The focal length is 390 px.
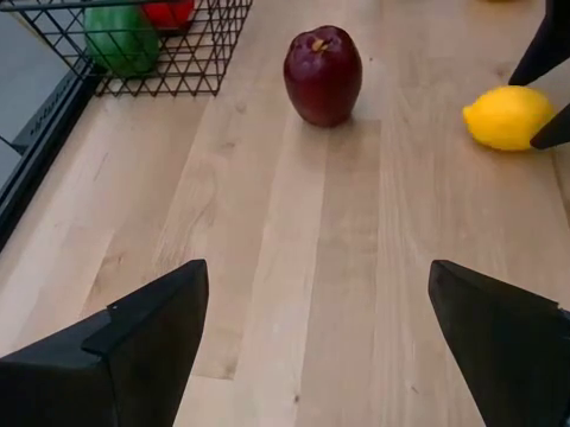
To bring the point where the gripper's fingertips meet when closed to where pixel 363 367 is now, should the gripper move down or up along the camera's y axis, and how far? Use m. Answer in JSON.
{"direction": "down", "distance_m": 0.083}

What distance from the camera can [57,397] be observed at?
4.9 cm

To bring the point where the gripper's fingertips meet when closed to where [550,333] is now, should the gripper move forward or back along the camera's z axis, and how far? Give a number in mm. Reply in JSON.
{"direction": "back", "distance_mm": 44}

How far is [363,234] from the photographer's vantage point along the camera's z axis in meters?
0.310

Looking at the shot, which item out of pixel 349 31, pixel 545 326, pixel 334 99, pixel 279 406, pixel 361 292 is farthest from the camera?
pixel 349 31

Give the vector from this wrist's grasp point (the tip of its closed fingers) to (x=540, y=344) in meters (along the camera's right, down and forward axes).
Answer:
(0.036, 0.003, -0.041)

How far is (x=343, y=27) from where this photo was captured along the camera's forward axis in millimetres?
460

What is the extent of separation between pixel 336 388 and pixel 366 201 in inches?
5.92

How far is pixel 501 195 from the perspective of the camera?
30.7 cm

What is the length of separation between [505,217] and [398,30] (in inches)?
10.24

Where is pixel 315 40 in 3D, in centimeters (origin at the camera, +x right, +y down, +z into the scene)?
(2.6, -14.7, 32.7)

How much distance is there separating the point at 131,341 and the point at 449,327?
0.259 ft

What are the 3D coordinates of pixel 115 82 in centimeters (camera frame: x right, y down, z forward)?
(-20.9, -16.2, 47.5)

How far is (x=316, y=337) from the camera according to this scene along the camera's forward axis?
27.2 cm

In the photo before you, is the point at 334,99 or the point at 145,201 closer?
the point at 334,99

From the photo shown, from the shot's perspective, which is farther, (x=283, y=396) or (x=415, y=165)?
(x=415, y=165)

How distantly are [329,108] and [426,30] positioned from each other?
7.37 inches

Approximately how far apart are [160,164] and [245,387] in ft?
0.764

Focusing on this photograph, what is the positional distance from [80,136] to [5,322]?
0.211m

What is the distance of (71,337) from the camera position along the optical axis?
0.216 ft

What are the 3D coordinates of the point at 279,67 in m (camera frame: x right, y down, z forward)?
(-0.006, -0.167, 0.440)

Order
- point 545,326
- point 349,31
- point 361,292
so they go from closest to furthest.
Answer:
1. point 545,326
2. point 361,292
3. point 349,31

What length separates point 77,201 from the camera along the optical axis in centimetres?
38.1

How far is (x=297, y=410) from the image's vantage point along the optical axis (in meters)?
0.249

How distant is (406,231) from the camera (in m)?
0.304

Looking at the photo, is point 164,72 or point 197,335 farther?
point 164,72

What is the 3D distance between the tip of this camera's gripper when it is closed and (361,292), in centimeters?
18.5
